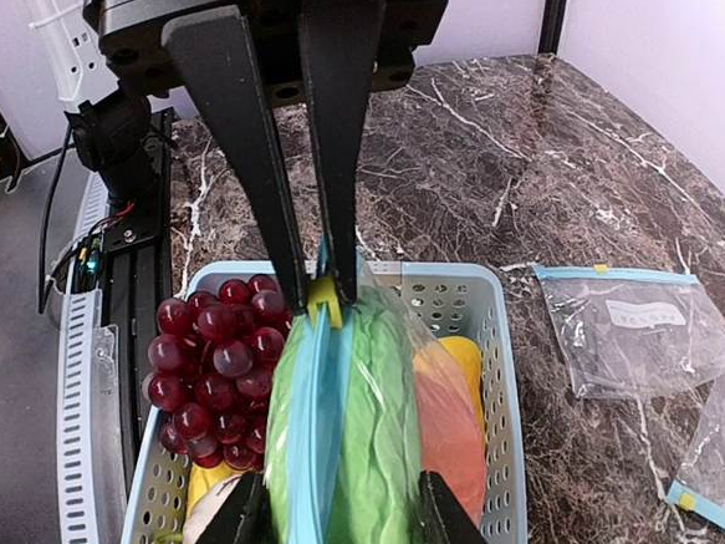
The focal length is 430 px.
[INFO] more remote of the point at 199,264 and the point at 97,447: the point at 199,264
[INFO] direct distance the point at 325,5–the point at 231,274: 222 millimetres
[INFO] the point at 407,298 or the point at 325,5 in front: the point at 325,5
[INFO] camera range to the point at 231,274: 281 millimetres
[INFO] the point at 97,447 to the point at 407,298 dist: 274 millimetres
